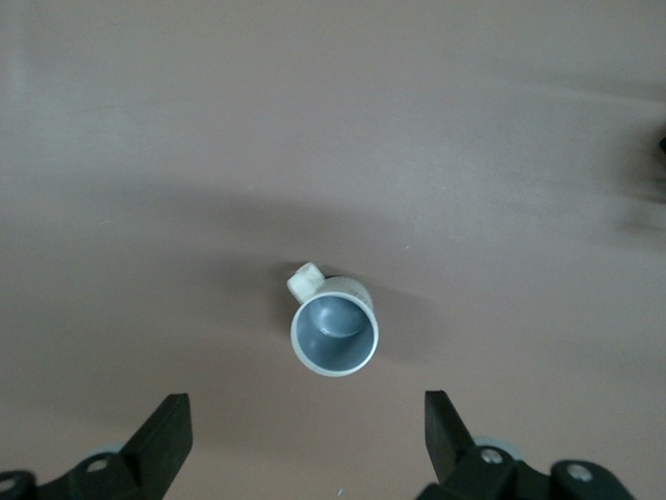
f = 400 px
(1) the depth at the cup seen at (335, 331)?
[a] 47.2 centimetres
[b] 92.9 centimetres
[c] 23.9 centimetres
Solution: [a]
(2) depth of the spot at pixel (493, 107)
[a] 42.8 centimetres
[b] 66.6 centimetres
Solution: [a]
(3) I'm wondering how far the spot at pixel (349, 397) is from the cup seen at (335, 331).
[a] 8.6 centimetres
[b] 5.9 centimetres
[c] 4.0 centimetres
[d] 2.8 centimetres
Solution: [a]
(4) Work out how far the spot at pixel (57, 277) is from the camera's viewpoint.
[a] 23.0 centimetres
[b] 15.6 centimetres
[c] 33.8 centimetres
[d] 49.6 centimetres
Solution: [d]
